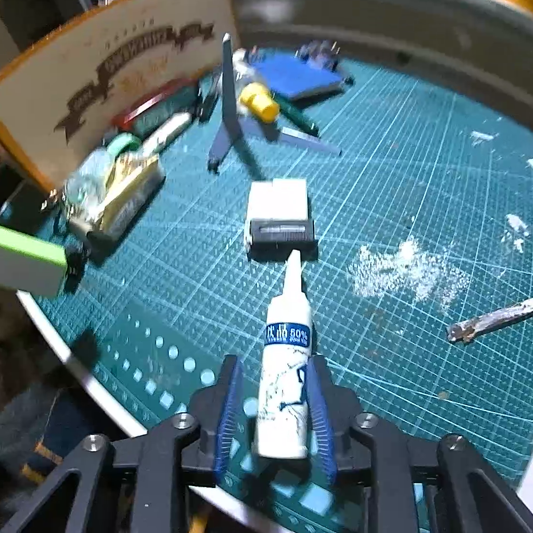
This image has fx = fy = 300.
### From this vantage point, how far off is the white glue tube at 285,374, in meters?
0.130 meters

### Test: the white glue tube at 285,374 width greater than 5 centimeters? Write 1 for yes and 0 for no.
0

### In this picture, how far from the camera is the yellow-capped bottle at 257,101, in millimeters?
214 millimeters

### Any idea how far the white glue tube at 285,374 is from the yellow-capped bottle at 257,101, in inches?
8.4 inches

